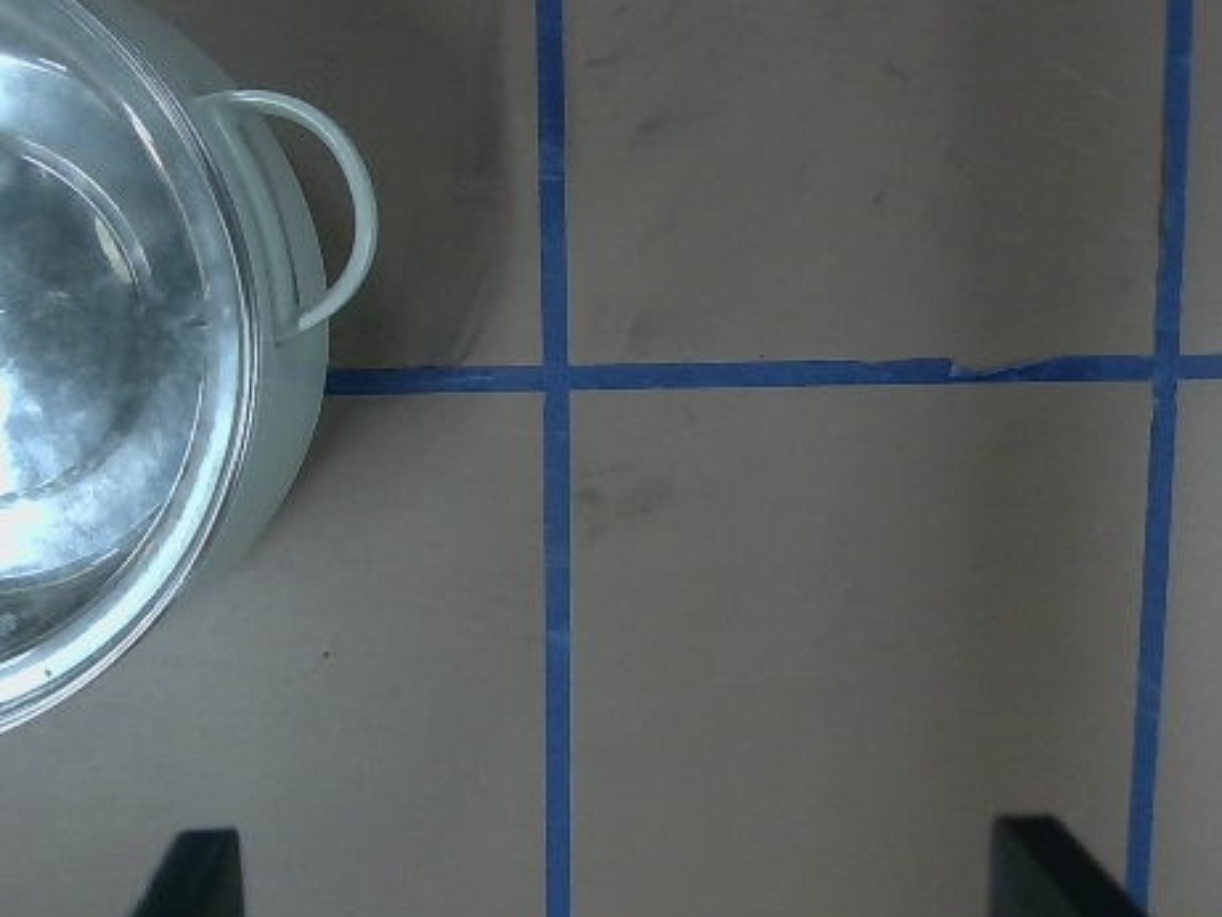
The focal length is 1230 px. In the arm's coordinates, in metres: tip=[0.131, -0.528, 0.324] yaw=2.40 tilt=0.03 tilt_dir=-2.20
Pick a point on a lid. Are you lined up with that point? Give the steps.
Lid: pixel (3, 428)
Where the gripper would land: (551, 495)
Offset right in the picture ~ -0.176 m
Offset up in the picture ~ 0.037 m
Picture right, in the arm's axes = (cos(yaw), sin(yaw)) = (cos(2.40), sin(2.40)) = (-0.737, 0.675)
Picture up, in the arm's axes = (-sin(yaw), cos(yaw)) = (-0.675, -0.737)
Move = offset right * picture right + offset up * picture up = -0.176 * (-0.737, 0.675) + 0.037 * (-0.675, -0.737) = (0.105, -0.146) m
New position = tip + move = (0.131, -0.528) + (0.105, -0.146) = (0.236, -0.674) m
Length of the move = sqrt(0.105**2 + (-0.146)**2) = 0.180 m
Lined up (within 0.02 m)? 0.180 >= 0.02, so no
